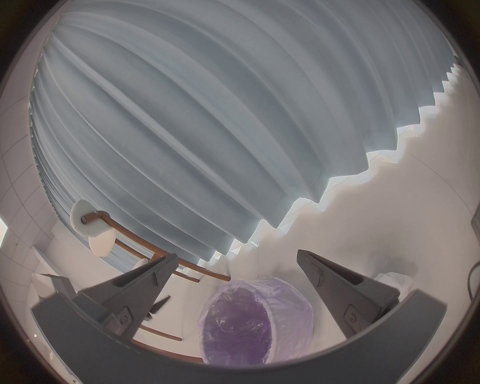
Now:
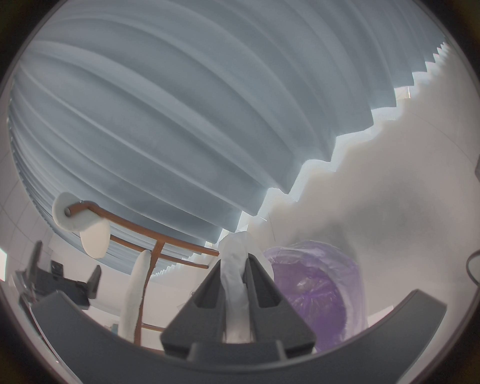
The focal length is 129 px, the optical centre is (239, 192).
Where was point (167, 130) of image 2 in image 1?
[173, 163]
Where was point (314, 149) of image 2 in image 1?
[304, 190]
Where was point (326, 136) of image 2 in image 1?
[316, 179]
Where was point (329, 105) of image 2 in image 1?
[321, 149]
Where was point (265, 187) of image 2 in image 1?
[258, 218]
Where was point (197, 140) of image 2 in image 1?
[198, 173]
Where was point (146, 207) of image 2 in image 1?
[150, 221]
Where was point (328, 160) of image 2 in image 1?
[317, 200]
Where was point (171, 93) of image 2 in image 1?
[175, 136]
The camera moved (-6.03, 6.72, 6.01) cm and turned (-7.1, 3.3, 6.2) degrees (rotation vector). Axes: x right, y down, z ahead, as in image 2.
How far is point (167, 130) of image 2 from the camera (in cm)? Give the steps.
Same point in image 1: (173, 163)
Lens distortion: too large to triangulate
Depth ≈ 38.0 cm
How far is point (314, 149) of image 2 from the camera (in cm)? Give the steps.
Same point in image 1: (304, 190)
Lens distortion: too large to triangulate
Depth ≈ 43.3 cm
